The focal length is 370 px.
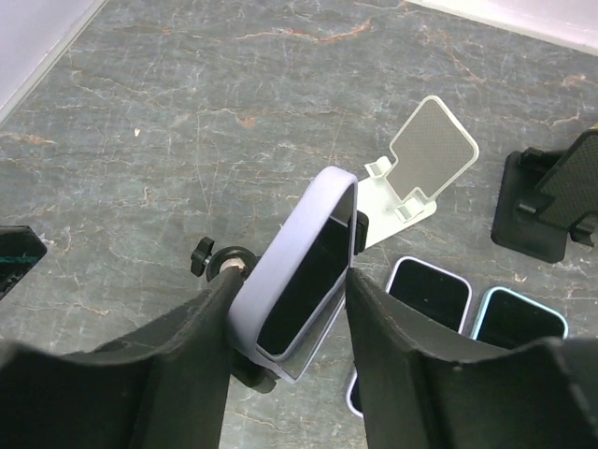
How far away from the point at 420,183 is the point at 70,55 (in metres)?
0.453

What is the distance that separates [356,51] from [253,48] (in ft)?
0.428

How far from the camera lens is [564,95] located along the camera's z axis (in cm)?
43.9

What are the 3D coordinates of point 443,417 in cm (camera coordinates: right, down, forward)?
(2.3, 3.1, 5.8)

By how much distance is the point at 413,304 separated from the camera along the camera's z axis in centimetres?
33.6

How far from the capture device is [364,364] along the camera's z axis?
0.354 ft

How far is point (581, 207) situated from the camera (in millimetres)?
311

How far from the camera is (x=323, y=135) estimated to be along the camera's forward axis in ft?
1.362

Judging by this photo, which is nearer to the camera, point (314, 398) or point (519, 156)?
point (314, 398)

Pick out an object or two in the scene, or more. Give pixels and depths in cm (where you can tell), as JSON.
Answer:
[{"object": "ball joint", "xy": [224, 262]}, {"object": "lavender phone", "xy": [294, 271], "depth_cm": 11.5}]

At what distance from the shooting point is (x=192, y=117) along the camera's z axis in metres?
0.423

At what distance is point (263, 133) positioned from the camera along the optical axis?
0.416 metres

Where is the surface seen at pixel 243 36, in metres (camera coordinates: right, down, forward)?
(-0.070, -0.245, 0.470)

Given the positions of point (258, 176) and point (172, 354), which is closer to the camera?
point (172, 354)

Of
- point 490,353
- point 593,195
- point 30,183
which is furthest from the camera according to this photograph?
point 30,183

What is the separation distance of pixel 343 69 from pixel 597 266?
1.143 ft

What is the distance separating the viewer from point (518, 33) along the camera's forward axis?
47.6 centimetres

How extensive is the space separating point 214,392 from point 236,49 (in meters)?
0.454
